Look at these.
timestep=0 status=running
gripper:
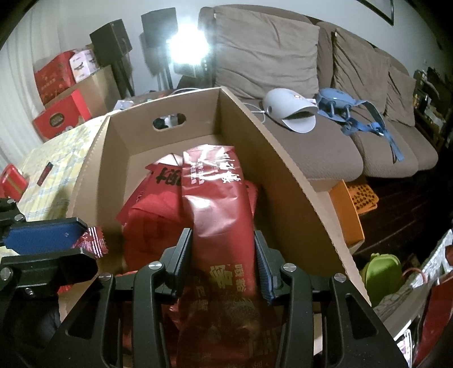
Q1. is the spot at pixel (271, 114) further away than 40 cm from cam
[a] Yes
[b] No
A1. a

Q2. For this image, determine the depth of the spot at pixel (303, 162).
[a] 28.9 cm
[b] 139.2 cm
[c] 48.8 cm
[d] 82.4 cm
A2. c

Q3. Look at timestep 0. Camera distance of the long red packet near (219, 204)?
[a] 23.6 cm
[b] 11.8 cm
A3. b

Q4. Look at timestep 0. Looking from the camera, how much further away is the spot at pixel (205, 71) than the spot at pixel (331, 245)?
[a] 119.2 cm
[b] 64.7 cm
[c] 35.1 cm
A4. c

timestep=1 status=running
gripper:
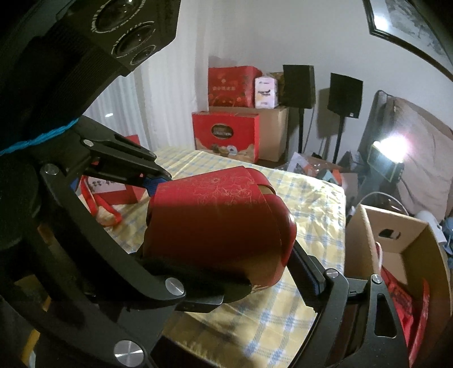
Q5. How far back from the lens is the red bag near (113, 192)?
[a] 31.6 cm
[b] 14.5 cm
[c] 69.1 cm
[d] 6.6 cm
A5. a

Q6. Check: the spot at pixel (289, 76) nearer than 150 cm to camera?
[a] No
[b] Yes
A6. b

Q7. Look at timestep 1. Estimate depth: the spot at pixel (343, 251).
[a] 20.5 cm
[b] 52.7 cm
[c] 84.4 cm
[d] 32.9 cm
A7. a

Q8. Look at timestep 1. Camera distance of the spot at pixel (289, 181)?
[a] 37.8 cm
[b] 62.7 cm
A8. a

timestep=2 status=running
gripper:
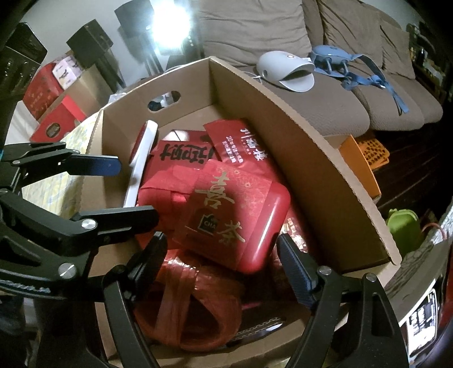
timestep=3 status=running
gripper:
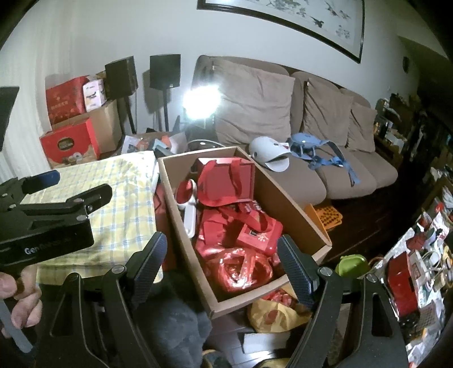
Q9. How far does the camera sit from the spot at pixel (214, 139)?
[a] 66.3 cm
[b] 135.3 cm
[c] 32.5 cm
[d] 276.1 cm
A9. a

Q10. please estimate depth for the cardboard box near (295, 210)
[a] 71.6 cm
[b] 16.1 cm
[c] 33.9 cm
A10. c

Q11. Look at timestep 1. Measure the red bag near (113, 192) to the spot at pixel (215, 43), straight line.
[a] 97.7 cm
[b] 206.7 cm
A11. a

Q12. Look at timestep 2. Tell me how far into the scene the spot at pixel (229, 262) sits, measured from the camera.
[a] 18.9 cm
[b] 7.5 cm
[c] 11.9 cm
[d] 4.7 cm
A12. c

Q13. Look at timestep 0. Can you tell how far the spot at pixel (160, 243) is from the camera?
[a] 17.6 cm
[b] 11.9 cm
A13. a

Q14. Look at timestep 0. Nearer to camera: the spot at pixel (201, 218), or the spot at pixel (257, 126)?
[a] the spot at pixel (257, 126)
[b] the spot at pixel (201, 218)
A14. b

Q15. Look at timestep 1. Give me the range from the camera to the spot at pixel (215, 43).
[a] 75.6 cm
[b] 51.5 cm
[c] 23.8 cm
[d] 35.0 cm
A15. a

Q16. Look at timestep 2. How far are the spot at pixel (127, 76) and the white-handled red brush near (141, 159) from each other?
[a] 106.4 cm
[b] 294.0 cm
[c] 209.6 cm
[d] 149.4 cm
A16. a

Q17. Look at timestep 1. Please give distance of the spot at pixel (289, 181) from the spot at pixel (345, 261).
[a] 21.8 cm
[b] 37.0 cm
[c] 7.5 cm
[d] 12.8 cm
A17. a

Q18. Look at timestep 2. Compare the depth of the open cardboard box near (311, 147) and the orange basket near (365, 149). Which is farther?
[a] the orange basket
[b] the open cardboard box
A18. a

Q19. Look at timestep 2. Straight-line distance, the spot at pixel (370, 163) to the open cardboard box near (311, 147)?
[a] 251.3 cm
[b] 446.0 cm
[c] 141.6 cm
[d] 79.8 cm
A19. d

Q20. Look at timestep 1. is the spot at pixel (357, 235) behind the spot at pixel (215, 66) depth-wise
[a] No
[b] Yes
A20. a

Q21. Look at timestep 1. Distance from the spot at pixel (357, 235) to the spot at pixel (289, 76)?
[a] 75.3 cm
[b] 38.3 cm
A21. a

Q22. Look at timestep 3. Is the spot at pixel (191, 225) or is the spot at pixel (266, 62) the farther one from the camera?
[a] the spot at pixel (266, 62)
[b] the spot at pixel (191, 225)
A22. a

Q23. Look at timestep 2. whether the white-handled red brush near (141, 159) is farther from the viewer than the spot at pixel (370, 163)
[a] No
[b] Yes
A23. a

